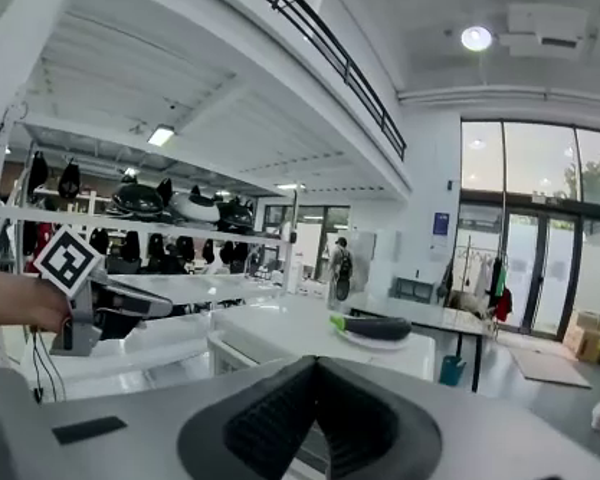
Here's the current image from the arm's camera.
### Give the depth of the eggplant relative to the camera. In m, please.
0.36

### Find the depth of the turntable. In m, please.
not in frame

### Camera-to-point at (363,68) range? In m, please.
2.97

